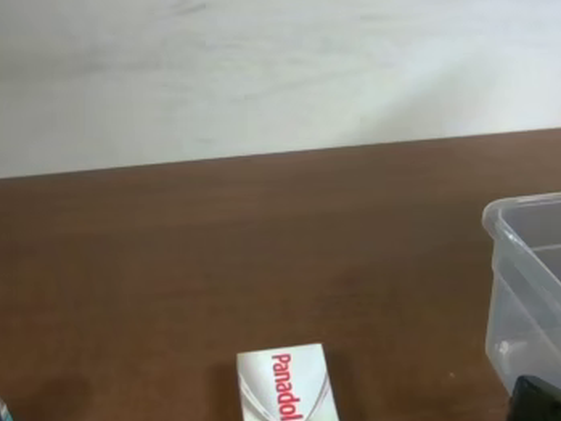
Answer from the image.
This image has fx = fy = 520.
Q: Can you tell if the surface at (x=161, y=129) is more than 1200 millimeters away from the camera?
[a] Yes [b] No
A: b
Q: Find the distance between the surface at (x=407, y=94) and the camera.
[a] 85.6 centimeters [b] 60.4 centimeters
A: b
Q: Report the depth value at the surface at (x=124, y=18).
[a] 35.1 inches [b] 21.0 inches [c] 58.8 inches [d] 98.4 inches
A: b
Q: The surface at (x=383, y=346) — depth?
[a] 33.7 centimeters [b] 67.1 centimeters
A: a
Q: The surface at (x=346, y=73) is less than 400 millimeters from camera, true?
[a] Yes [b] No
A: b
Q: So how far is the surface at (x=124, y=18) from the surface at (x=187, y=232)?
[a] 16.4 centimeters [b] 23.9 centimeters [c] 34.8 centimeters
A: b
